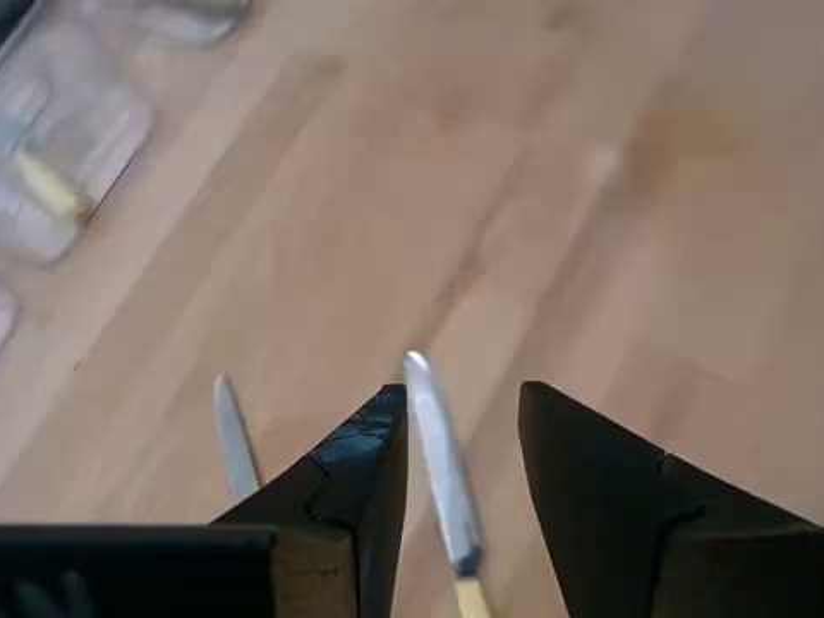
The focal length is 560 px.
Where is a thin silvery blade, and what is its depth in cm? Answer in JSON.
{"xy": [428, 411], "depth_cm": 27.3}
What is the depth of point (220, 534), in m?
0.035
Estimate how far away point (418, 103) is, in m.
0.342
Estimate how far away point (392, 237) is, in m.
0.314
